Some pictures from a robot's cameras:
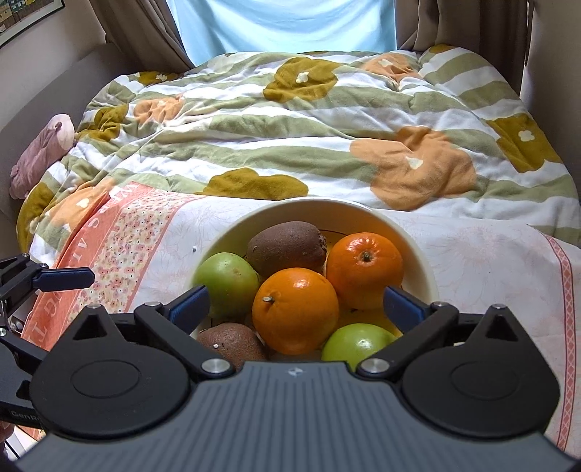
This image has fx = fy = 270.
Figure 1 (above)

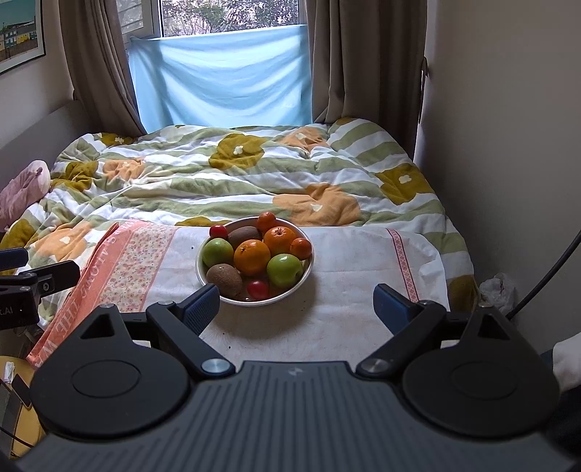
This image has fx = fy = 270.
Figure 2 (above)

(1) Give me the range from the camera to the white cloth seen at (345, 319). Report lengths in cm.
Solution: 38.0 cm
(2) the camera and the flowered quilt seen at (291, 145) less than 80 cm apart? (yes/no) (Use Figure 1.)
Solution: Yes
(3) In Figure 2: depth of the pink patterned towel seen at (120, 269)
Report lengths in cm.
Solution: 45.3 cm
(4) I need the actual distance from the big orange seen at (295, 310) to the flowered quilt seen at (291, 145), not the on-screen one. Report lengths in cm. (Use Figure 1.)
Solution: 50.3 cm
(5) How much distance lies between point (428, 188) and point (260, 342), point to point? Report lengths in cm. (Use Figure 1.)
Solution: 44.0 cm
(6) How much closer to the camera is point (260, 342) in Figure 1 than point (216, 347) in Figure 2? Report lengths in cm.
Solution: 16.7 cm
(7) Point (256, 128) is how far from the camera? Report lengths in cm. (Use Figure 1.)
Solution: 69.1 cm
